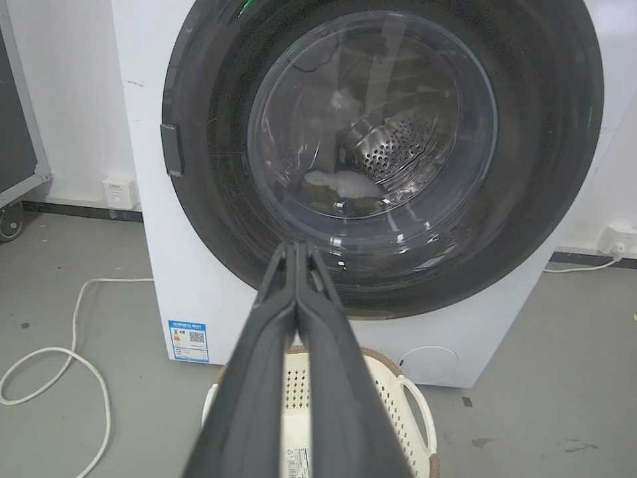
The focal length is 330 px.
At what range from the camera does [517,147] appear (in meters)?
0.37

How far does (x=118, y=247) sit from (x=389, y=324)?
861mm

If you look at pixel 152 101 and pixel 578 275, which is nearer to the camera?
pixel 152 101

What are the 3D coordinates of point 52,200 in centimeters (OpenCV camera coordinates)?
(-93.7, -13.4, 107.0)

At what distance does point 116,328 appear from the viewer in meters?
0.72

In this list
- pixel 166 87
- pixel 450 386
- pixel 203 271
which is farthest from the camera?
pixel 450 386

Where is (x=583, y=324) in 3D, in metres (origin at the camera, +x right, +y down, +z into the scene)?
(0.727, 0.234, 0.907)

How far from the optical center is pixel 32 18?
2.541ft

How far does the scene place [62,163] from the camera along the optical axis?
3.284 ft

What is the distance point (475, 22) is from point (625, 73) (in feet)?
0.66

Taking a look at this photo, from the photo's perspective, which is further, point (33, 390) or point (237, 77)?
point (33, 390)

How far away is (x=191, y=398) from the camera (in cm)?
60.6

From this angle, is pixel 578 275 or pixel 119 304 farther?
pixel 578 275

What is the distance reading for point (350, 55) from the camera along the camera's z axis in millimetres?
373

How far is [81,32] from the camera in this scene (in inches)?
31.47

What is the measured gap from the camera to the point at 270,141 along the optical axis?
16.89 inches

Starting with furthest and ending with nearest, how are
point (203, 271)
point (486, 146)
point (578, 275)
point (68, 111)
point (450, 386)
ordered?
point (578, 275) → point (68, 111) → point (450, 386) → point (203, 271) → point (486, 146)

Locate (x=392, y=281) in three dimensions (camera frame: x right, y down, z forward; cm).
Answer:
(10.3, 6.0, 46.2)

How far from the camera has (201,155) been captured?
0.39m

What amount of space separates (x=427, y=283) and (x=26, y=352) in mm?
809

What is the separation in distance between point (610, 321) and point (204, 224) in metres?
1.12

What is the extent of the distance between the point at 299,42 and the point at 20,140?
1013 mm

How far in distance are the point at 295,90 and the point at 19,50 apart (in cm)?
97.8
